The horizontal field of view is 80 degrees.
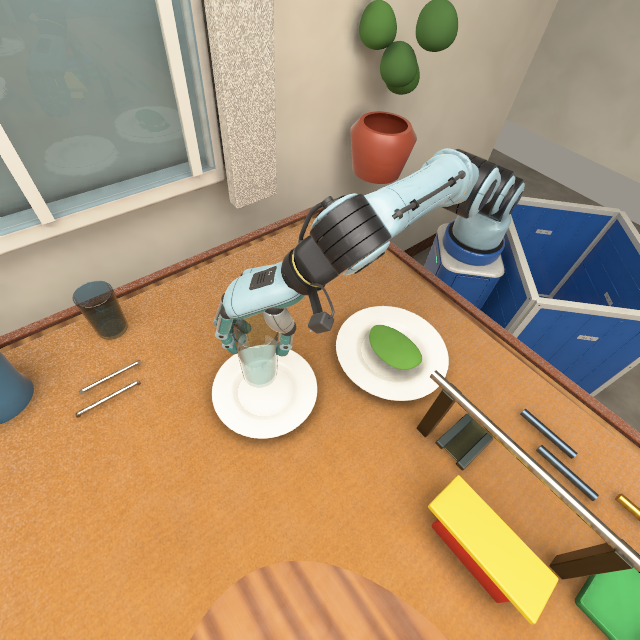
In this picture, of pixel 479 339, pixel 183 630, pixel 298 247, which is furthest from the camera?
pixel 479 339

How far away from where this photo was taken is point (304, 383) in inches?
29.32

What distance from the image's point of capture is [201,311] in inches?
33.75

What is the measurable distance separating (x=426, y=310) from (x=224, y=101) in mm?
640

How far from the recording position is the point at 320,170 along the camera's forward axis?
51.17 inches

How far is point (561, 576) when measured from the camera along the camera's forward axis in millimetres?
581

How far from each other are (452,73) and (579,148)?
8.165ft

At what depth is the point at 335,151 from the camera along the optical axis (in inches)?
50.65

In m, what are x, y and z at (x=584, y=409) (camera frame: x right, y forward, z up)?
(0.542, 0.781, -0.183)

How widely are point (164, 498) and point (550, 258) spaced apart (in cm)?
172.1

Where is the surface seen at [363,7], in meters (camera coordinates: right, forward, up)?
(0.115, 1.008, 0.826)

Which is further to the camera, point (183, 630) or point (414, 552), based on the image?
point (414, 552)

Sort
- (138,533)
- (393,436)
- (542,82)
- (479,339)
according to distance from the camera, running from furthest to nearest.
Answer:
1. (542,82)
2. (479,339)
3. (393,436)
4. (138,533)

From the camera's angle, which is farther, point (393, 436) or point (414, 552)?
point (393, 436)

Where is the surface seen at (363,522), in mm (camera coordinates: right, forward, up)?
(70, 614, -326)

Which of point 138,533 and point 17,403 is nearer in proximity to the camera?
point 138,533

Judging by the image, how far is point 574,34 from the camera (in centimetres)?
286.8

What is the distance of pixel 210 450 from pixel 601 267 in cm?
161.4

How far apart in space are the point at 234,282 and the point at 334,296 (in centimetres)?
39.6

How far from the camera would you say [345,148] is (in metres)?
1.31

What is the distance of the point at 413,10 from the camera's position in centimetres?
111.6

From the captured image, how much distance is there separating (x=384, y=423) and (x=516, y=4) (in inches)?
63.45

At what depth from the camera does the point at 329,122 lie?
118.8 centimetres
